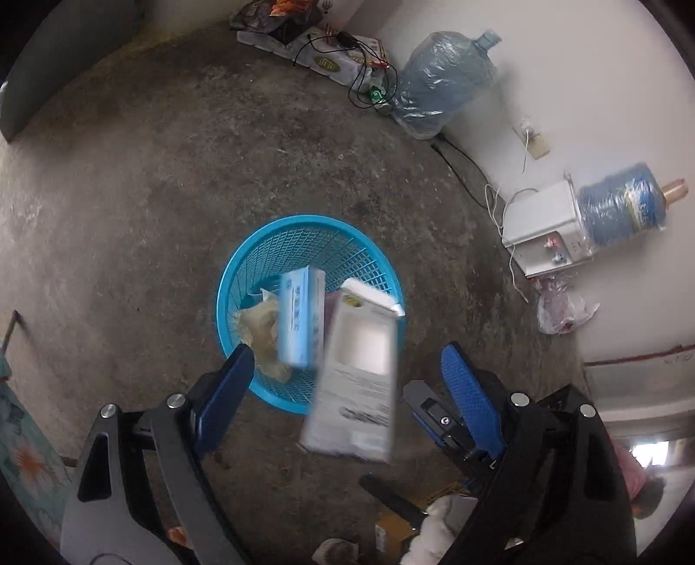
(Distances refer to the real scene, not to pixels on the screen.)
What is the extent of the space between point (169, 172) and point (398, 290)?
0.528 metres

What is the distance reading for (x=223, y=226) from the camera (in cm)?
49.3

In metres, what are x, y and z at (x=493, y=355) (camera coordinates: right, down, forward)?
(0.511, 0.276, 0.823)

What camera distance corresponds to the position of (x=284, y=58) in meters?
0.652

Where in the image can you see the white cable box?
(360, 373)

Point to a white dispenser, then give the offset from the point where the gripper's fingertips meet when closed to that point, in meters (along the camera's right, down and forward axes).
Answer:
(542,226), offset (0.748, -0.232, 0.694)

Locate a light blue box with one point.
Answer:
(301, 317)

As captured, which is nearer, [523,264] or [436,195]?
[436,195]

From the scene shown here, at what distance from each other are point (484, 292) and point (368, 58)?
91.5 cm

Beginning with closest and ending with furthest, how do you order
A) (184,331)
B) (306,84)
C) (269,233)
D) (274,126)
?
(269,233) < (184,331) < (274,126) < (306,84)

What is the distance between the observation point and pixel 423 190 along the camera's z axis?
2.628ft

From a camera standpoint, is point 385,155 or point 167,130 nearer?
point 167,130

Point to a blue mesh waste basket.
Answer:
(243,278)

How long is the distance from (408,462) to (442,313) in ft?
1.417

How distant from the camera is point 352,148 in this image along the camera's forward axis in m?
0.695

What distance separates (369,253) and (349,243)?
0.032 metres

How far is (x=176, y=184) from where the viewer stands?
454 millimetres

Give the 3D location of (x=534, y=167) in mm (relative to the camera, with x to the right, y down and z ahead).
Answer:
(792, -471, 868)

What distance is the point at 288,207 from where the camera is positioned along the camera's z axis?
22.36 inches

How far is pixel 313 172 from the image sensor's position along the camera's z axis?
0.619 metres

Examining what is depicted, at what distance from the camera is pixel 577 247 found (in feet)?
2.519

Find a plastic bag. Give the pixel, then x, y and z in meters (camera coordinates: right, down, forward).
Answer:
[564,308], at (1.134, 0.164, 1.064)
